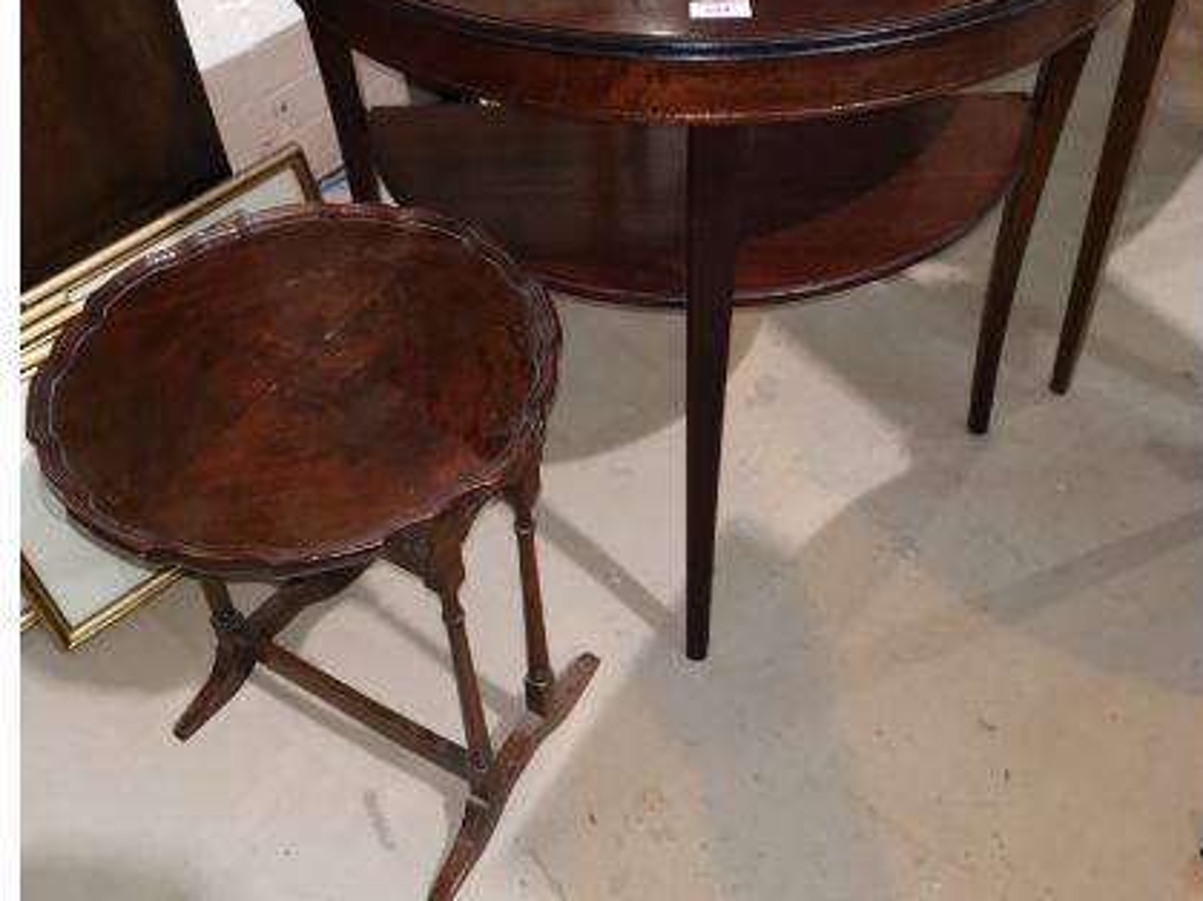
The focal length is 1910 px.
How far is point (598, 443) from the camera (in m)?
2.550
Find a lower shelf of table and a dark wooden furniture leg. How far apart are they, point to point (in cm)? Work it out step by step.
Lower shelf of table: at (641, 193), depth ≈ 222.2 cm
Dark wooden furniture leg: at (704, 351), depth ≈ 196.7 cm
Gap across the image ≈ 19.4 cm
Depth gap = 222.2 - 196.7 = 25.5 cm
Distance = sqrt(gap across the image^2 + depth gap^2) = sqrt(19.4^2 + 25.5^2) = 32.0 cm
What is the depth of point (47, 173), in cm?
225.5
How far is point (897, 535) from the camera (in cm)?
241.1
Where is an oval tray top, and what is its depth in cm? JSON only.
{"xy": [294, 388], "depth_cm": 180.6}
